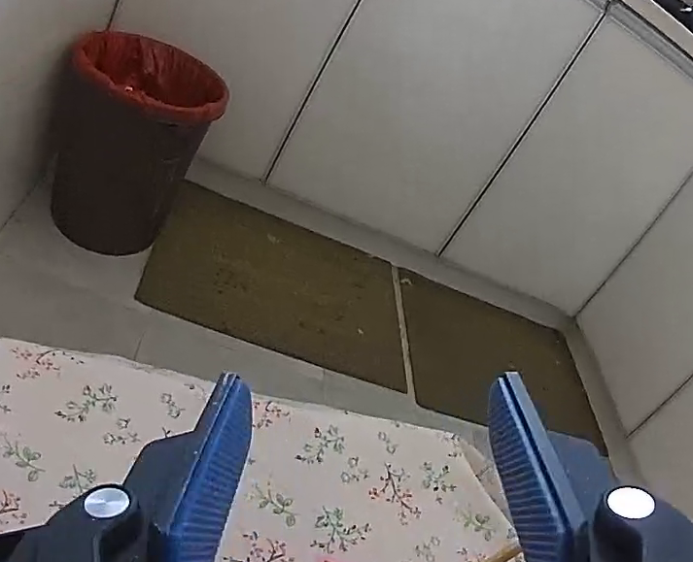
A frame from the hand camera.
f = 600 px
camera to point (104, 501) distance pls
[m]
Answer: Maybe 0.079 m.
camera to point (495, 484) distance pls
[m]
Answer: Maybe 0.658 m.
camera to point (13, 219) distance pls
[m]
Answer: Maybe 0.889 m.
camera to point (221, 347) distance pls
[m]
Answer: Maybe 0.925 m.
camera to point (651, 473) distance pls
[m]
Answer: Maybe 1.002 m.
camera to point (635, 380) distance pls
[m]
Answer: Maybe 1.141 m.
